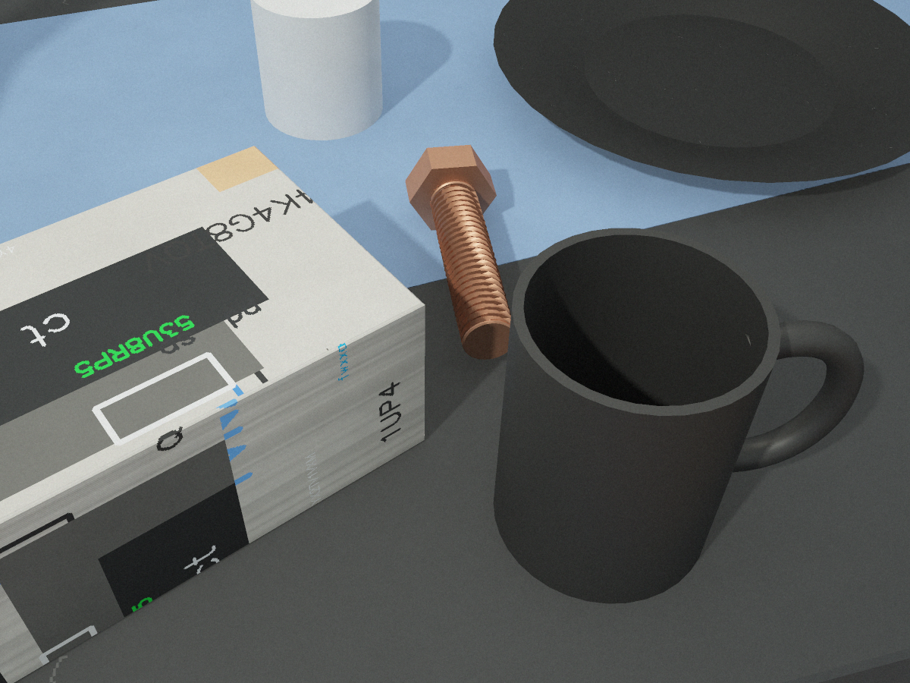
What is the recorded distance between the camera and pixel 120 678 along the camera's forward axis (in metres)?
0.267

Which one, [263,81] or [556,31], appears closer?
[263,81]

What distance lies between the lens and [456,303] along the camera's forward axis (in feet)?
1.144

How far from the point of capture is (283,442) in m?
0.277

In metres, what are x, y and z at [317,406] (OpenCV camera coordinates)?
(-0.039, 0.019, 0.277)

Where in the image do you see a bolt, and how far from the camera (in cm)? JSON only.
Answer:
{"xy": [464, 243], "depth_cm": 36.0}

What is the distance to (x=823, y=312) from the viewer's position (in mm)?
376

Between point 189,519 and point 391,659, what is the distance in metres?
0.069

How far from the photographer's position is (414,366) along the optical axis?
296 millimetres

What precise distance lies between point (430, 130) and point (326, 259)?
18.1 centimetres

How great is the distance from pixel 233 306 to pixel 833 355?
0.168 m

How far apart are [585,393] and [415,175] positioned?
189 mm

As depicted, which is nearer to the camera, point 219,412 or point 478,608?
point 219,412

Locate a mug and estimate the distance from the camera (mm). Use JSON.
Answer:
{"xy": [629, 465], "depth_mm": 239}

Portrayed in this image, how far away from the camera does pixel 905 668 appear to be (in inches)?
11.26

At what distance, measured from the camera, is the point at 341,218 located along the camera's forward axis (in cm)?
40.8

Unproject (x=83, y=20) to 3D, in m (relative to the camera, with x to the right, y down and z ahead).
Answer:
(-0.199, -0.172, 0.518)

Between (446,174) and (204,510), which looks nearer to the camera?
(204,510)

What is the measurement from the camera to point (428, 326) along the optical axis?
1.199 feet
